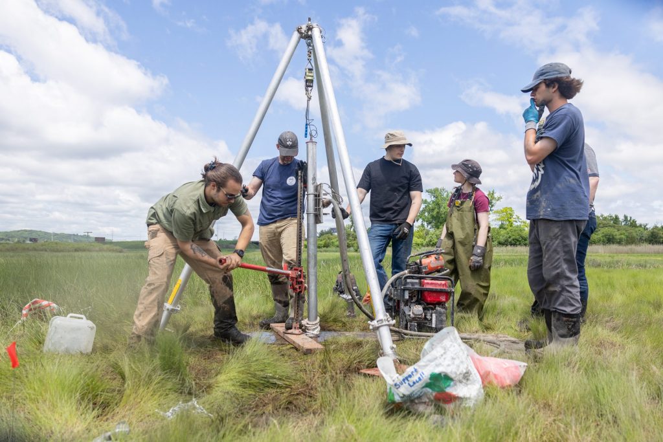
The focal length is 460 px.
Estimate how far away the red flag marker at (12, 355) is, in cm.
295.7
